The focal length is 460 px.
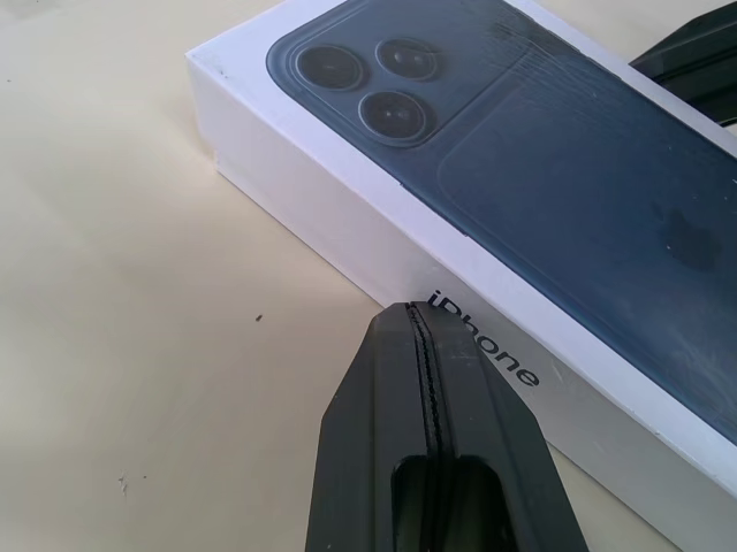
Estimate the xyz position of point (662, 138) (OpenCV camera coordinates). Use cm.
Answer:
(7.3, -3.5, 11.1)

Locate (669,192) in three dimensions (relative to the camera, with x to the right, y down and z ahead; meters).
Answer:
(0.069, -0.020, 0.103)

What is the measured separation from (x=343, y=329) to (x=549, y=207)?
5.6 cm

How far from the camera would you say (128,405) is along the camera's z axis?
0.097 metres

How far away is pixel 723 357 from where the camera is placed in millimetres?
87

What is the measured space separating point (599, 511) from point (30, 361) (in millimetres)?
132

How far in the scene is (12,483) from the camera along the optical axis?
0.088 meters

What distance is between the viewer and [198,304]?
109mm

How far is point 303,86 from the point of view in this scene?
97mm

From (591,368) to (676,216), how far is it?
0.047 m

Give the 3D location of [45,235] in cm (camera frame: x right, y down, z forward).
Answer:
(-7.9, -1.0, 10.9)

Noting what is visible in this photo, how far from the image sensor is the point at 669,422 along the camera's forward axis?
78 millimetres

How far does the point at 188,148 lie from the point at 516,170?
0.089 m

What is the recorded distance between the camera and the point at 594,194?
0.099 metres

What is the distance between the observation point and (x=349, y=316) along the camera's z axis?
0.115m

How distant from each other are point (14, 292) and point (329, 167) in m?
0.078

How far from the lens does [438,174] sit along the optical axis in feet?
0.305
